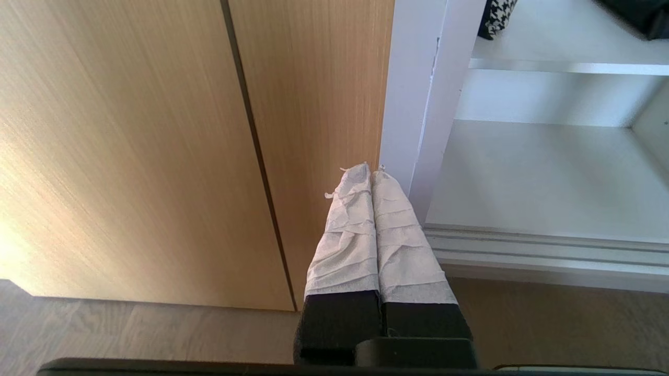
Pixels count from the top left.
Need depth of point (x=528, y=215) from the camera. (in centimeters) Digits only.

89.4

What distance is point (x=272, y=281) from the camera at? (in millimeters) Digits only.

685

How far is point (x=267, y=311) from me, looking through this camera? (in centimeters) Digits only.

80.5

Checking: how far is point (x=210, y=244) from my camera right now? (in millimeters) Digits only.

604

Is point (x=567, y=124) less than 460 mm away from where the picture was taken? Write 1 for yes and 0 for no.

0

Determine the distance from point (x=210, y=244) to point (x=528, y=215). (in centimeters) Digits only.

79.2

